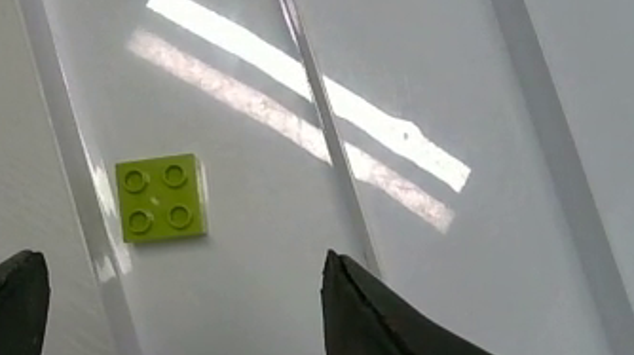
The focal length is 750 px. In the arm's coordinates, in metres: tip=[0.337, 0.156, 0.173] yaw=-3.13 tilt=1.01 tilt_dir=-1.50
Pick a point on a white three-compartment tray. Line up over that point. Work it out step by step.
White three-compartment tray: at (448, 16)
Spot straight below the gripper: (238, 276)
Gap right in the image ≈ 0.086 m
Gap up in the image ≈ 0.106 m
Image right, in the arm's axes = (cos(yaw), sin(yaw)) = (cos(-3.13), sin(-3.13)) = (-1.000, -0.012)
Image up, in the arm's axes = (-sin(yaw), cos(yaw)) = (0.012, -1.000)
Move = gap right · image right + gap up · image up = 0.086 · (-1.000, -0.012) + 0.106 · (0.012, -1.000) = (-0.085, -0.107) m
New position = tip + move = (0.337, 0.156) + (-0.085, -0.107) = (0.252, 0.049) m
Length of the move = √((-0.085)² + (-0.107)²) = 0.137 m
Already lined up (within 0.02 m)? 0.137 ≥ 0.02, so no
